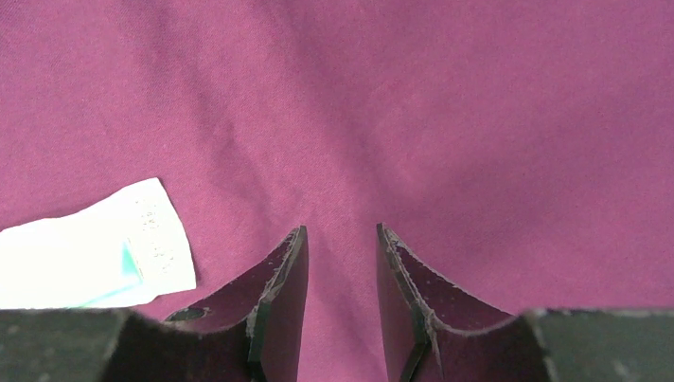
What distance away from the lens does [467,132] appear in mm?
209

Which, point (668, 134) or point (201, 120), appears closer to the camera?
point (201, 120)

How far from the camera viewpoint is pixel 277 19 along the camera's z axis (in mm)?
190

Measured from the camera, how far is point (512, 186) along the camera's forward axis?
0.218 metres

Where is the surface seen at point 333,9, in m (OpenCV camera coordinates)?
(-0.001, -0.085, 0.191)

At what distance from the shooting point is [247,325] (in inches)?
2.59

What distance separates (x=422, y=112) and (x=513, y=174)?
61 millimetres

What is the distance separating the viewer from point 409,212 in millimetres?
216

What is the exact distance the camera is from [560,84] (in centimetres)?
20.8

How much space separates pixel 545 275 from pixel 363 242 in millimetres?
108

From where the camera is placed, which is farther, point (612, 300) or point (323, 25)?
point (612, 300)

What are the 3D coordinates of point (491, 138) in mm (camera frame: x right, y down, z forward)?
(81, -27, 211)

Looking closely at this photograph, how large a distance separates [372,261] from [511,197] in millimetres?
83

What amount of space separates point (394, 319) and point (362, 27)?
14.4 cm

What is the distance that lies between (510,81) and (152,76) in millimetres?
174

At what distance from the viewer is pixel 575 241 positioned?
0.747ft

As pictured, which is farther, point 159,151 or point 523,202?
point 523,202

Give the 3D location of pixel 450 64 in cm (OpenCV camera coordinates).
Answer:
(5.6, -6.3, 20.1)

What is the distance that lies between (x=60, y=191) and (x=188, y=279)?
7.4cm

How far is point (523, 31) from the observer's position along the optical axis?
7.92 inches

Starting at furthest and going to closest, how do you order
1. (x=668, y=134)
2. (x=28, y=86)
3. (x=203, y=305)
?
(x=668, y=134), (x=28, y=86), (x=203, y=305)

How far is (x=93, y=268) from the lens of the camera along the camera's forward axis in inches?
8.08

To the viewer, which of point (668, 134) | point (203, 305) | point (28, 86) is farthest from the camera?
point (668, 134)
